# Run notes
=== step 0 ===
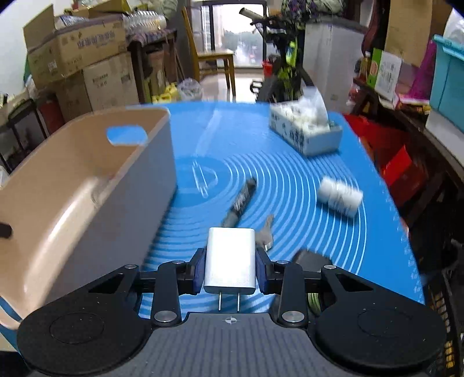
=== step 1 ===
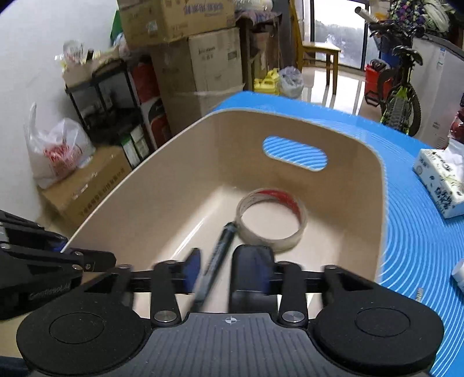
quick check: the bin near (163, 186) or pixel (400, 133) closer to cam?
The bin near (163, 186)

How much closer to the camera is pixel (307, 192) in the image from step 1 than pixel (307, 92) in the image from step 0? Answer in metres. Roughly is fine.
0.12 m

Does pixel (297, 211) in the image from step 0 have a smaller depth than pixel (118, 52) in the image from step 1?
Yes

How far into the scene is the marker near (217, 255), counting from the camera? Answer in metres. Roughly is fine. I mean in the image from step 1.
0.25 m

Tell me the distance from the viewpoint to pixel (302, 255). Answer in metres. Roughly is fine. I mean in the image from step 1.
0.24 m

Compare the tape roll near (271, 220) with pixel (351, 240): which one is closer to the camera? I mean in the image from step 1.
Pixel (351, 240)

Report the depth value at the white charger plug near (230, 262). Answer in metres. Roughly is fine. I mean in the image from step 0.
0.12 m

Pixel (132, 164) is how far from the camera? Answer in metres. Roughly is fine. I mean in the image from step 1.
1.02 m

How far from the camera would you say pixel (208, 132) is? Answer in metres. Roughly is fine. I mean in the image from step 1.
0.25 m

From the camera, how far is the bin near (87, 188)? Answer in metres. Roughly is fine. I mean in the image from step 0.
0.32 m

